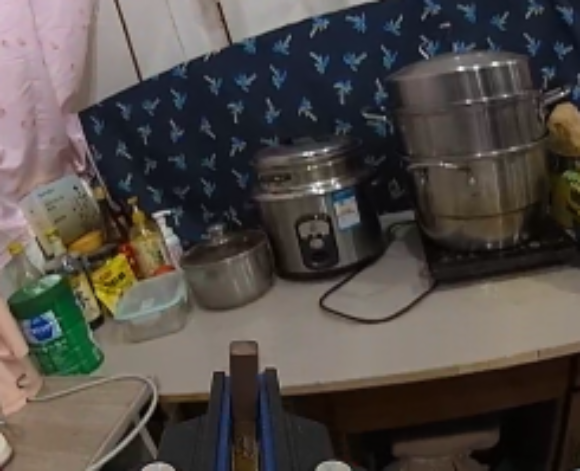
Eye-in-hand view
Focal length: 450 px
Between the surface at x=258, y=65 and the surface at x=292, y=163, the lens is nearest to the surface at x=292, y=163.
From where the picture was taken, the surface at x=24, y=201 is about 97.9 centimeters away.
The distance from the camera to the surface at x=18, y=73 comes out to 88.9 centimeters.
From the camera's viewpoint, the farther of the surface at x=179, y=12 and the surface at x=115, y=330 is the surface at x=179, y=12.
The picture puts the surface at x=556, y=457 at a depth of 73.7 centimeters.
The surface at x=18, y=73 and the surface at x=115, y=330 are 66.6 centimeters apart.
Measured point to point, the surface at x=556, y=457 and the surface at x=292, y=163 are 81.3 centimeters apart.
